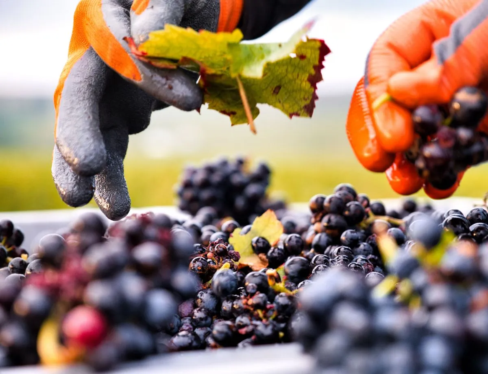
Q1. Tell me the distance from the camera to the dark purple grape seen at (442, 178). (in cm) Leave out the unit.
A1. 29.5

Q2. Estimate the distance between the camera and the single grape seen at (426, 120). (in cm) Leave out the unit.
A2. 28.7

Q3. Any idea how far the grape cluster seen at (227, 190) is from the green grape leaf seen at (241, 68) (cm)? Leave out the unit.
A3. 26.1

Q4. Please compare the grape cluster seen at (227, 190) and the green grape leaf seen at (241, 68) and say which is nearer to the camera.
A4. green grape leaf

